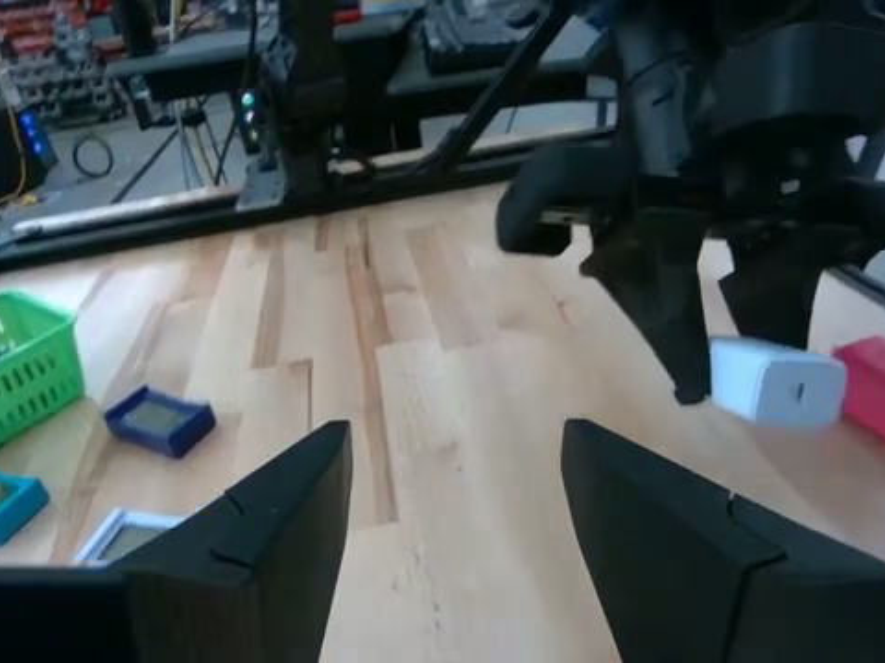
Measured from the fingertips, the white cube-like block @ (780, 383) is 7 in away.
